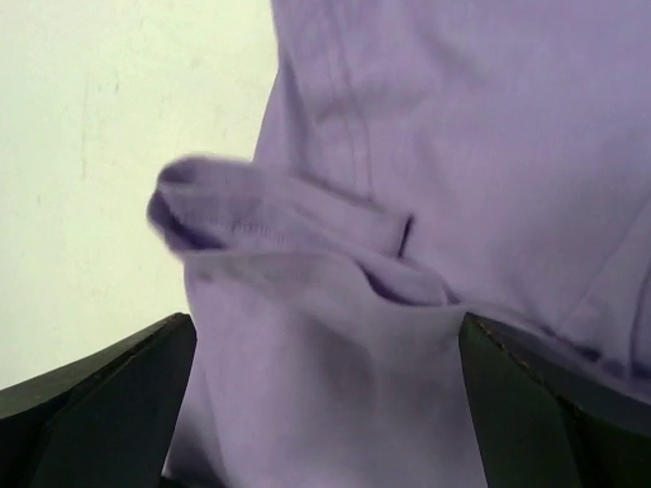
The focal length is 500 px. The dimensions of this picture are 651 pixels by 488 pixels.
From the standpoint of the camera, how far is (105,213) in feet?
1.022

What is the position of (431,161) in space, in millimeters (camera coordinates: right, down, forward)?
(38, -29, 176)

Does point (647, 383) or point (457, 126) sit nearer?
point (647, 383)

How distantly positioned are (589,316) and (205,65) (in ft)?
0.672

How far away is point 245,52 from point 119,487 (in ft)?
0.628

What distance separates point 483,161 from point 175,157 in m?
0.167

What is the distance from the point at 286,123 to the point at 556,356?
138mm

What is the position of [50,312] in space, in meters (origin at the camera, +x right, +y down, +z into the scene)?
(-0.200, 0.050, 0.364)

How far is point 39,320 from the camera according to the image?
0.376 metres

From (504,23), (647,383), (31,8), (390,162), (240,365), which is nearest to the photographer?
(647,383)

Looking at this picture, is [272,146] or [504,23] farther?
[272,146]

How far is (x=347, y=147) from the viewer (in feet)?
0.654

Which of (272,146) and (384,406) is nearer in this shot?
(384,406)

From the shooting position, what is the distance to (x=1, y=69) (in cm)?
37.8

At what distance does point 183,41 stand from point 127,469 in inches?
8.55

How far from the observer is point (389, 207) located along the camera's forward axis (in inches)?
7.32

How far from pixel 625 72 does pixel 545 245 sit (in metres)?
0.055

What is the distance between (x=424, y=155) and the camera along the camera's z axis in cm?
17.9

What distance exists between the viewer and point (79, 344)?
34.3cm

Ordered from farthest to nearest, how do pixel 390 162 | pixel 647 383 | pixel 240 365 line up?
pixel 240 365, pixel 390 162, pixel 647 383

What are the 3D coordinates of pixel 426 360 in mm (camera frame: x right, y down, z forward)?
(35, 41, 169)

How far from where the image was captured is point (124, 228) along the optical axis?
0.300 metres

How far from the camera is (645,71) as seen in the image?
0.141 metres
